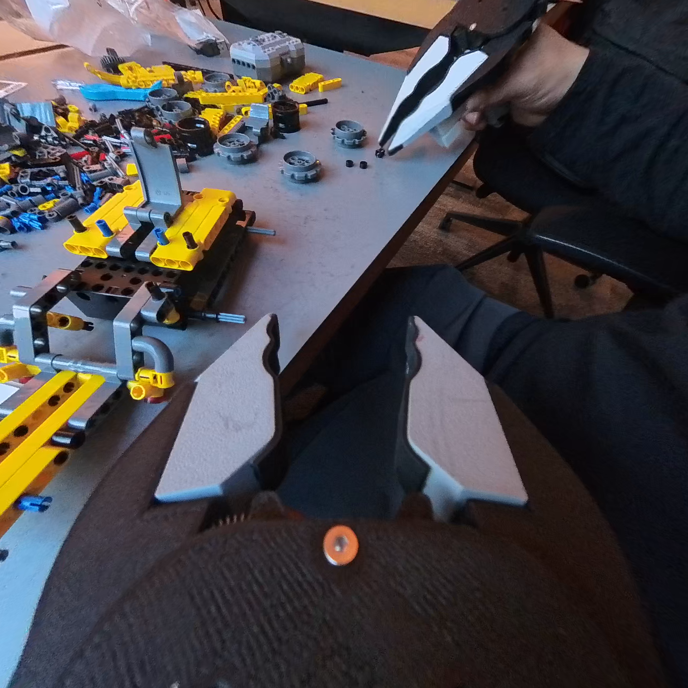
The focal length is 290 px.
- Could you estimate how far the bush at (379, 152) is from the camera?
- 0.301 metres.
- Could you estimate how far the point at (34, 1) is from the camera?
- 0.308 metres.
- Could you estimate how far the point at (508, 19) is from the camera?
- 0.234 metres.
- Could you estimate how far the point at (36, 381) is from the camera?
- 0.137 metres.
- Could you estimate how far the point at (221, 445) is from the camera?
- 0.071 metres.
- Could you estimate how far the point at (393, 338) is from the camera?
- 0.309 metres.
